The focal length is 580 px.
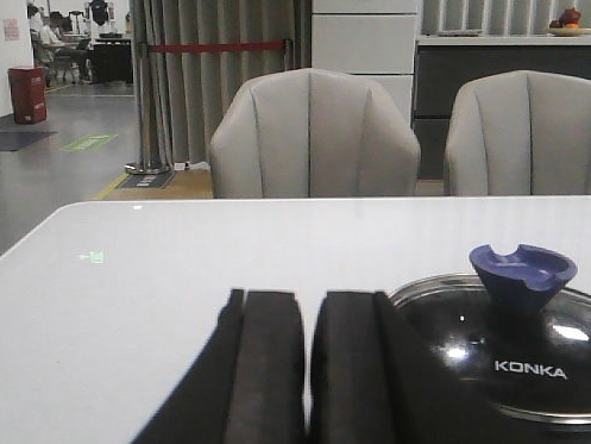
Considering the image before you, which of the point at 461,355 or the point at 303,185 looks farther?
the point at 303,185

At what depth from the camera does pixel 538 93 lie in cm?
138.0

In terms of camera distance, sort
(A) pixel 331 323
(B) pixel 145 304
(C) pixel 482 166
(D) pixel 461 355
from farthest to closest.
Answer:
(C) pixel 482 166
(B) pixel 145 304
(D) pixel 461 355
(A) pixel 331 323

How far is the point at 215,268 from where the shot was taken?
0.68 m

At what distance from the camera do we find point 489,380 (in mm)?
308

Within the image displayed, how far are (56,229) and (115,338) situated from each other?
33.0cm

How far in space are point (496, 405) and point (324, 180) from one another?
1.12 meters

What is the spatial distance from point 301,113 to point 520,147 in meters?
0.53

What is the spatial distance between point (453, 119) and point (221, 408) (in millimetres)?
1341

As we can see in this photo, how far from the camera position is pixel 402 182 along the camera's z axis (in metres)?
1.31

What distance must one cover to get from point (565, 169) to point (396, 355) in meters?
1.42

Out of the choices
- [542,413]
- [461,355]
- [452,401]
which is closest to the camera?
[452,401]

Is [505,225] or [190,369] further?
[505,225]

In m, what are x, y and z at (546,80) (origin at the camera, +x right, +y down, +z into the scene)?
(0.603, -0.340, 1.382)

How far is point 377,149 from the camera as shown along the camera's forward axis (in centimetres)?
133.7

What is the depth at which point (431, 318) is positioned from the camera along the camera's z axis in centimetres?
38.1

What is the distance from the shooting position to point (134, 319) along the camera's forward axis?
0.57 metres

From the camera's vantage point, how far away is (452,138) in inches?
51.01

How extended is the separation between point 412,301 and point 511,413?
0.13 m

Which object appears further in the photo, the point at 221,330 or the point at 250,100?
the point at 250,100

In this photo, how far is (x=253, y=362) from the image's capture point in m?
0.09

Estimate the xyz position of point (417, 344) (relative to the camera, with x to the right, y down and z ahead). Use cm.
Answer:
(2.0, 2.0, 9.4)

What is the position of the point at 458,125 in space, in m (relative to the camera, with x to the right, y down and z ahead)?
(0.371, -0.219, 1.313)
